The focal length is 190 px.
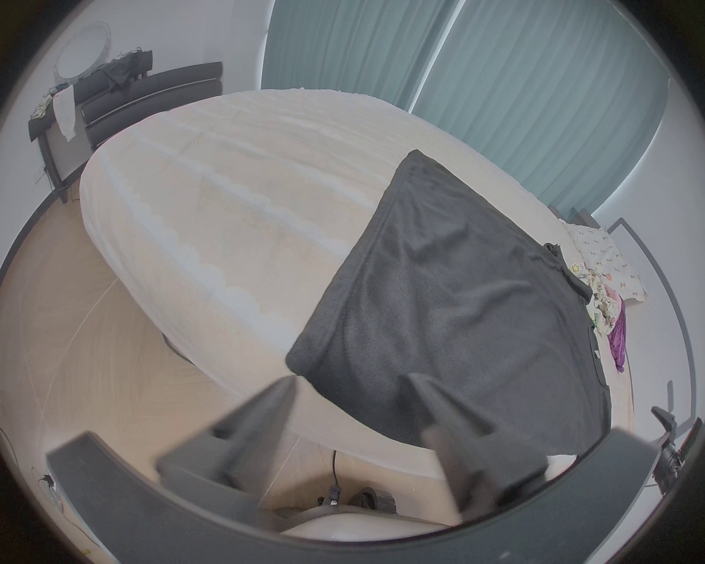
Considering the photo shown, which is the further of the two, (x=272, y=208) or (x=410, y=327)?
(x=272, y=208)

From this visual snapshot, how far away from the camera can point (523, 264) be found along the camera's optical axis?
0.769 feet

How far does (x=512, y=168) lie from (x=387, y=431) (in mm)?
1866

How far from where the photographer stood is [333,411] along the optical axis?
0.10 meters

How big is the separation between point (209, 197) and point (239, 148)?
113mm

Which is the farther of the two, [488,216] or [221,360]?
[488,216]

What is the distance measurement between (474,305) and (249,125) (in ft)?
1.36

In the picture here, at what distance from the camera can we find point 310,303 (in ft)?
0.39

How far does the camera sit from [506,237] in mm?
258

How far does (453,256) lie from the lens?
181mm

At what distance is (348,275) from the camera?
133 mm

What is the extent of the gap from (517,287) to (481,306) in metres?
0.10

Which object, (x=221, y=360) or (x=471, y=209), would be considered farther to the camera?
(x=471, y=209)

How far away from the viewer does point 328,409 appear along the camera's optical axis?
0.10 metres

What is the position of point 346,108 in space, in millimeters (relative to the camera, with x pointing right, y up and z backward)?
(-17, 560, -481)

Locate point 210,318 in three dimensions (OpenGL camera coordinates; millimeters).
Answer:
(-90, -23, -102)

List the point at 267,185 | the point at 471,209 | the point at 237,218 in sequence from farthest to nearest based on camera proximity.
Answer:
1. the point at 471,209
2. the point at 267,185
3. the point at 237,218

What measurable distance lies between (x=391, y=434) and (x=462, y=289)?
131 millimetres

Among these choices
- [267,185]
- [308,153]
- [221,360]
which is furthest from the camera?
[308,153]

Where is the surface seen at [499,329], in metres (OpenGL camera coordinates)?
(0.138, -0.045, -0.148)

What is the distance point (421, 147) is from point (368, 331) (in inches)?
20.48

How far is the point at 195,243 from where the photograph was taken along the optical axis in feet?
0.37

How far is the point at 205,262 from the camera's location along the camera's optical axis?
0.11 m
